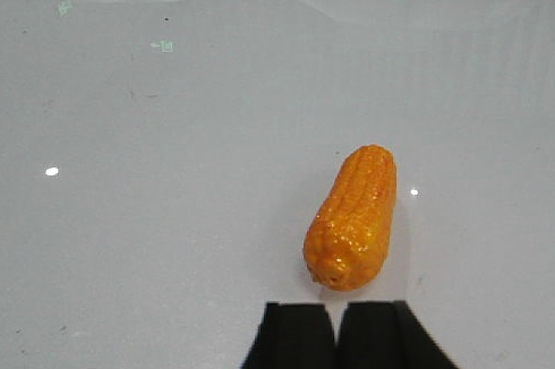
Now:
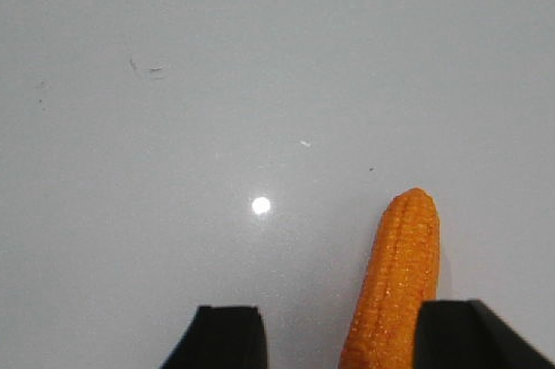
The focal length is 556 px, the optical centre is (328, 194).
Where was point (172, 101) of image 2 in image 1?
[164, 113]
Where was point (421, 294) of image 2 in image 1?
[379, 194]
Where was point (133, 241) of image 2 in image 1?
[116, 194]
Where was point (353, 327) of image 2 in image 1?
[318, 215]
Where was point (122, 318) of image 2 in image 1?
[98, 242]
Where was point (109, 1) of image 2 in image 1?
[118, 60]
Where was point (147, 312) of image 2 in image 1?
[123, 239]
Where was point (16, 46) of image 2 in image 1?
[31, 83]
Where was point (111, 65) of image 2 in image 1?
[114, 93]
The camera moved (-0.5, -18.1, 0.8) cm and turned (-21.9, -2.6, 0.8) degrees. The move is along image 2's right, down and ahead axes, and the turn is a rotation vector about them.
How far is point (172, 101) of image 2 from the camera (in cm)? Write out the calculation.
In image 1: (164, 113)
Lens distortion: small
With the camera's turn undone = (164, 113) rotated by (21.9, 2.6, -0.8) degrees = (167, -124)
Shift in y = -124 − 101 = -225 px
Pixels from centre = -124 − 194 = -318 px
Depth = (focal length × move down − pixels from centre × move ahead) ÷ shift = (556 × (-18.1) − (-318) × 0.8) ÷ (-225) = (-10063.6 − (-254.4)) ÷ (-225) = -9809.2 ÷ (-225) = 43.6 cm
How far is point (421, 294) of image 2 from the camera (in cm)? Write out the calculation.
In image 1: (379, 194)
Lens distortion: small
With the camera's turn undone = (379, 194) rotated by (21.9, 2.6, -0.8) degrees = (408, -31)
Shift in y = -31 − 294 = -325 px
Pixels from centre = -31 − 194 = -225 px
Depth = (focal length × move down − pixels from centre × move ahead) ÷ shift = (556 × (-18.1) − (-225) × 0.8) ÷ (-325) = (-10063.6 − (-180)) ÷ (-325) = -9883.6 ÷ (-325) = 30.4 cm
